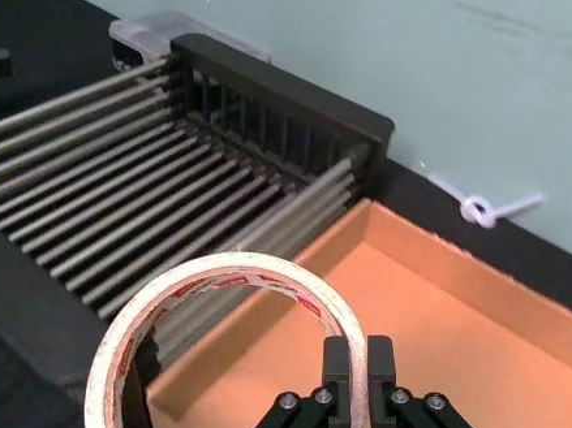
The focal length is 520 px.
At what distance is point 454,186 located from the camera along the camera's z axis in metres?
0.440

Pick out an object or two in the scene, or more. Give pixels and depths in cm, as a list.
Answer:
- white tape (233, 268): 19.8 cm

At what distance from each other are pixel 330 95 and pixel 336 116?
0.031 metres

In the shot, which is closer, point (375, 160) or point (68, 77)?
point (375, 160)

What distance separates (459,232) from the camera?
1.327 feet

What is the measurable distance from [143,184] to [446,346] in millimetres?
258

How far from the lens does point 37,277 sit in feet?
0.808

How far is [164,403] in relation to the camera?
26.5 centimetres

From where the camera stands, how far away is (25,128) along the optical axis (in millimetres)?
389

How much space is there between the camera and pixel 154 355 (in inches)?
9.96

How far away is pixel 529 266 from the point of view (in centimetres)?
38.0

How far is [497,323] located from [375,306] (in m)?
0.084

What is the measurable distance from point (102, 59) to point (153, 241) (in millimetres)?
315

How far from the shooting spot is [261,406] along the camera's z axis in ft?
0.958

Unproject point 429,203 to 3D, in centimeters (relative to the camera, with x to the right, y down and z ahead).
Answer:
(12.3, -0.9, 43.0)

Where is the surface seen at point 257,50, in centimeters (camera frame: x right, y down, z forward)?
(-2.9, -16.8, 52.3)

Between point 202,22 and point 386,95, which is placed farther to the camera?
point 202,22

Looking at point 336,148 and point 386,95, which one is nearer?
point 336,148
